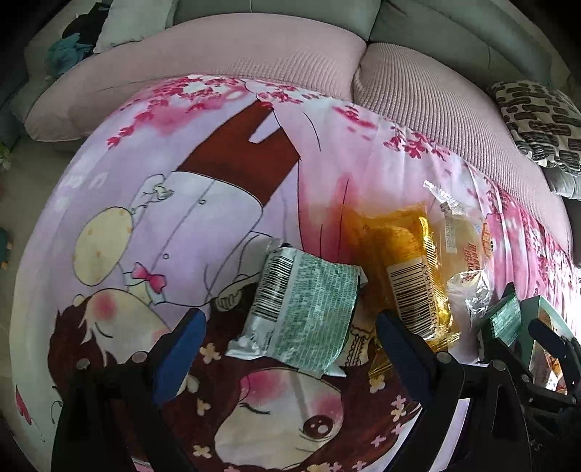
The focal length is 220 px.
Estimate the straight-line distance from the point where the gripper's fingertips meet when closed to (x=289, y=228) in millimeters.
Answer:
49

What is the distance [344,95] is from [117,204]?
0.322 m

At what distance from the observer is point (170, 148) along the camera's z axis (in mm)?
155

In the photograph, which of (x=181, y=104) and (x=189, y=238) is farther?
(x=181, y=104)

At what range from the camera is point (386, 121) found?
206mm

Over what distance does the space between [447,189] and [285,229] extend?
171 millimetres

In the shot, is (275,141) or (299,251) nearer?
(299,251)

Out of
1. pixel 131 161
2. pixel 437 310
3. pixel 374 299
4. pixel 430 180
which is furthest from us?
pixel 430 180

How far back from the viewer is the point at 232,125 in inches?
6.68

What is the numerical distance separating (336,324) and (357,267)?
34 mm

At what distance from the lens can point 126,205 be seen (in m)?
0.133

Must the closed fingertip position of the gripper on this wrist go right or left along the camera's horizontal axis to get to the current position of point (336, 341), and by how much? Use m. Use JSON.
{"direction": "right", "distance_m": 0.024}

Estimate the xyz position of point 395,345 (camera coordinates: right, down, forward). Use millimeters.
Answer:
(48, 43, 85)

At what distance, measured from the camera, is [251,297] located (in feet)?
0.418

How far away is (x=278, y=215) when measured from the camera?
142 mm

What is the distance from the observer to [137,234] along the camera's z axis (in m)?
0.126

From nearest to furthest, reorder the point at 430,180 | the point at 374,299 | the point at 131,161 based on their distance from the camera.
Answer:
1. the point at 374,299
2. the point at 131,161
3. the point at 430,180

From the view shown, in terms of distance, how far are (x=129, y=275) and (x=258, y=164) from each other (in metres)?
0.119

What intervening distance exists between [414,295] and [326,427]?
99 mm

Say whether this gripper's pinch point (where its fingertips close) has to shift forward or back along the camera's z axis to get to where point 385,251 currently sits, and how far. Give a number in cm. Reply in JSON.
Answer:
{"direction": "back", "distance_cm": 2.0}

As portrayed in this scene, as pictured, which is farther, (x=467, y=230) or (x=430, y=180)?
(x=430, y=180)

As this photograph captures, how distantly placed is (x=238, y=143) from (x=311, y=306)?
0.135 m

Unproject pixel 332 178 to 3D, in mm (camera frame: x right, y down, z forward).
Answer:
(32, -53, 158)

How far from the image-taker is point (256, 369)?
118 millimetres

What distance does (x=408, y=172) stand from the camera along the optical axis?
0.576 ft

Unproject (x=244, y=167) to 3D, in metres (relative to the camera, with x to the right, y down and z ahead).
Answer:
(-0.033, -0.060, 0.152)

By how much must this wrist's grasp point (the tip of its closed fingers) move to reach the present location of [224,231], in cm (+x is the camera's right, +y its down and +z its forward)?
(-4.0, -4.7, 0.4)
